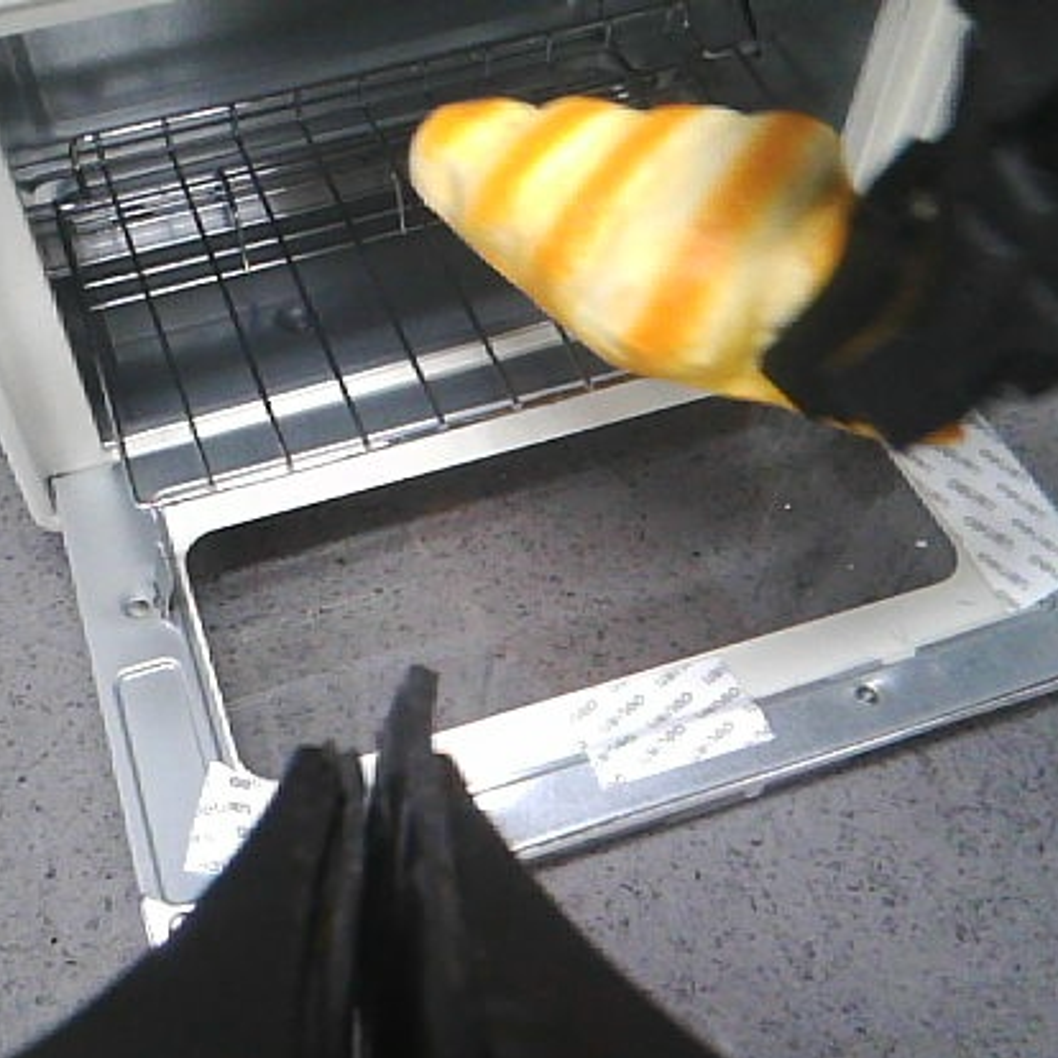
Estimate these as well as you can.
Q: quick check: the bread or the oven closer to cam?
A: bread
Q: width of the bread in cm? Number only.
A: 6
